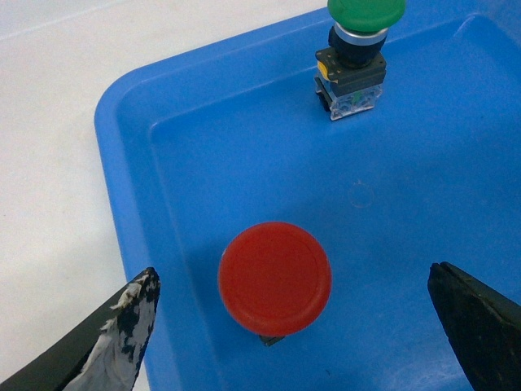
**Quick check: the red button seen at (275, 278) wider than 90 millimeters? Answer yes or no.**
No.

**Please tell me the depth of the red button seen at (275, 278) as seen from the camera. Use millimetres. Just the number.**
110

